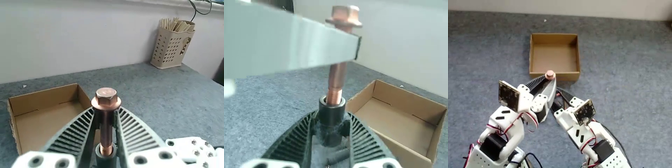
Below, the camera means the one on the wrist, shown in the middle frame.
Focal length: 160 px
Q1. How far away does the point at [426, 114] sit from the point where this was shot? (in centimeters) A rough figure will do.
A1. roughly 33 centimeters

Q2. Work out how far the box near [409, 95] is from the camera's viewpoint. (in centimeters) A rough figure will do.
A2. roughly 33 centimeters

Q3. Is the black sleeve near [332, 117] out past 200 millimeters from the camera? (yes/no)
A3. no

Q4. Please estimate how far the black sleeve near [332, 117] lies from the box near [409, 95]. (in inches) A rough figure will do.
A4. roughly 11 inches

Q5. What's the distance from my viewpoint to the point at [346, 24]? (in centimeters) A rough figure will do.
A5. roughly 9 centimeters

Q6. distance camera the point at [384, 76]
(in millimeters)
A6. roughly 508 millimeters

